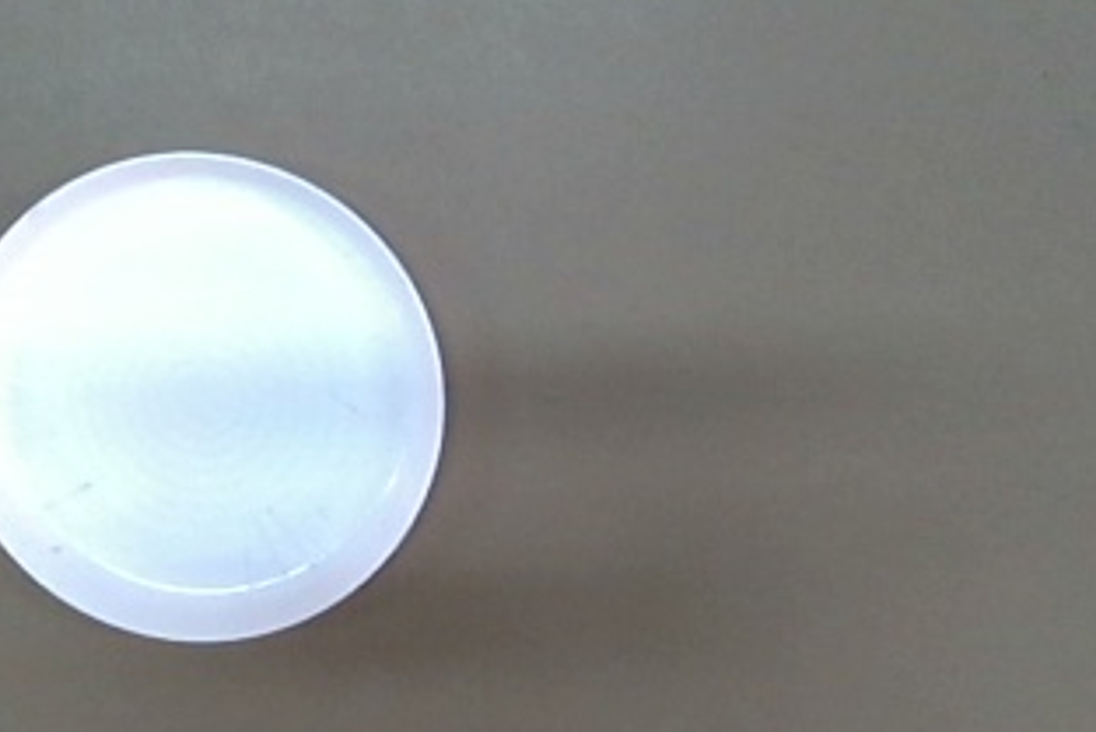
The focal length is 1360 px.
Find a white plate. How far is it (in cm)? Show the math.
Pixel: (194, 355)
Edges: (196, 155), (196, 639)
Size in the image = 639 - 155 = 484 px
True size ~ 18.4 cm
Depth = focal length * true size / size in the image = 1360 * 18.4 / 484 = 51.7 cm
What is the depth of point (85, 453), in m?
0.525
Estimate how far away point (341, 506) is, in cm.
52.6
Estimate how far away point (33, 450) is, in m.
0.525
